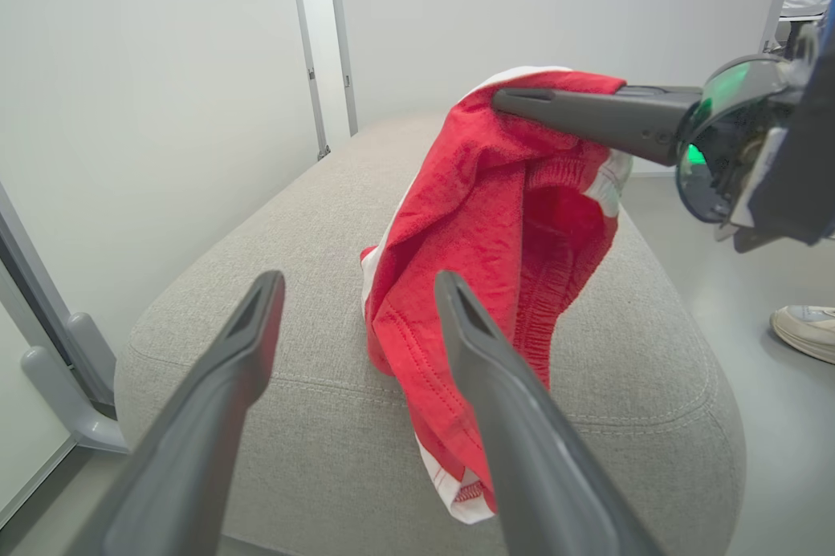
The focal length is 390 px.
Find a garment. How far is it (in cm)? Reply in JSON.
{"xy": [499, 219], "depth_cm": 18.5}
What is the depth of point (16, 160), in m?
0.516
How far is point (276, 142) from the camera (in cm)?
119.4
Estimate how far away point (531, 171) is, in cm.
18.6
